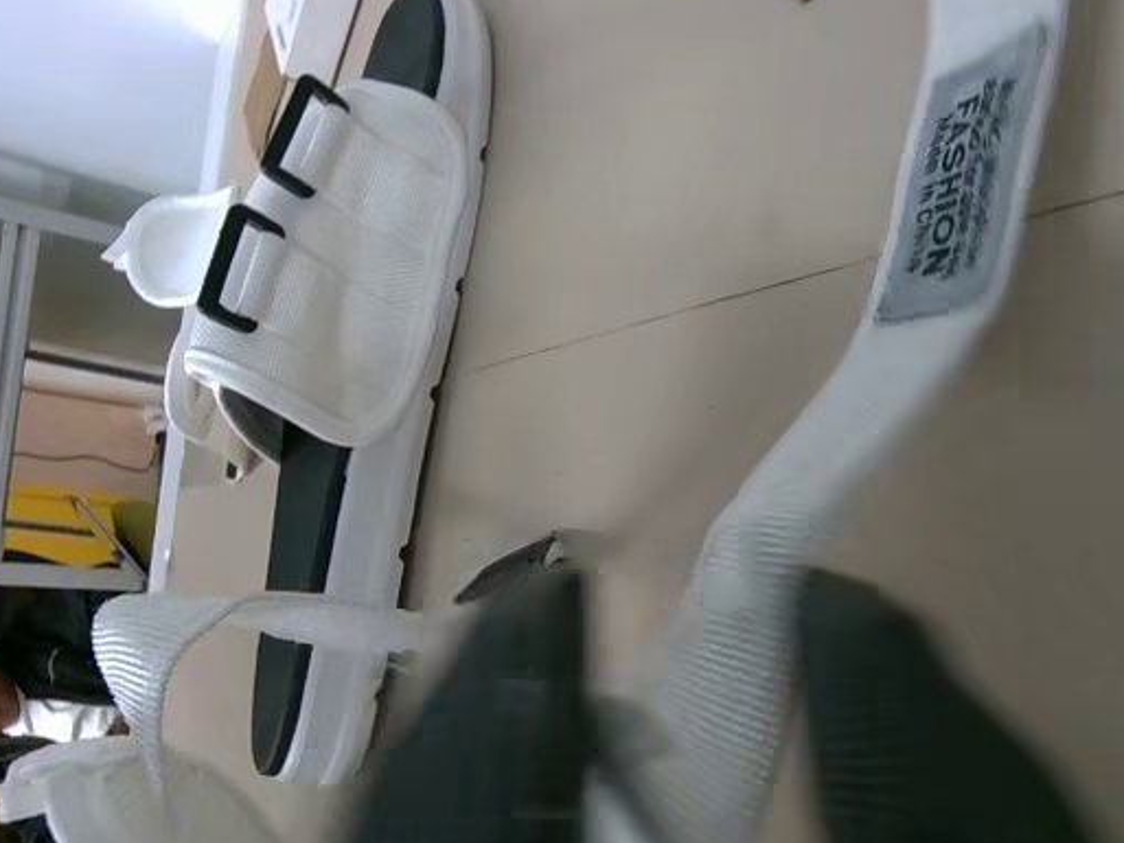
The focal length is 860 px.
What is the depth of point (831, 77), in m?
0.151
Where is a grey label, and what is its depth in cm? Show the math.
Pixel: (956, 213)
Edges: (928, 316), (995, 49)
Apparent span = sqrt((995 - 928)^2 + (316 - 49)^2) = 275 px
Real span: about 3.9 cm
Distance from the camera = focal length * real span / apparent span = 860 * 3.9 / 275 = 12.2 cm
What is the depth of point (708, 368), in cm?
17.1
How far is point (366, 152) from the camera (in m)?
0.251
